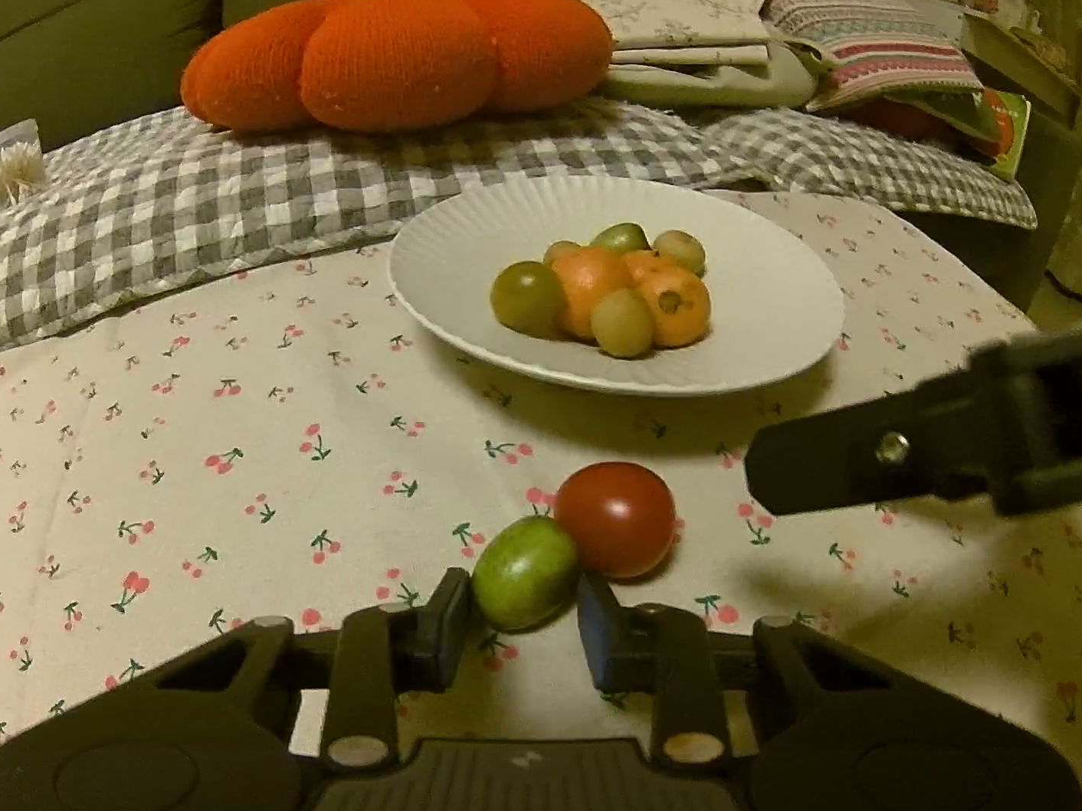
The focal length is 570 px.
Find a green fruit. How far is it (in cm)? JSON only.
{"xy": [526, 568], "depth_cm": 14.4}
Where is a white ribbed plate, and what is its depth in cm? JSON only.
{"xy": [777, 302], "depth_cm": 24.6}
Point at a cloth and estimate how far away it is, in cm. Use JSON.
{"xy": [262, 440], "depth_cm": 21.1}
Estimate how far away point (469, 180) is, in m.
0.337
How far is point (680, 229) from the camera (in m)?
0.301
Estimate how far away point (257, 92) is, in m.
0.287
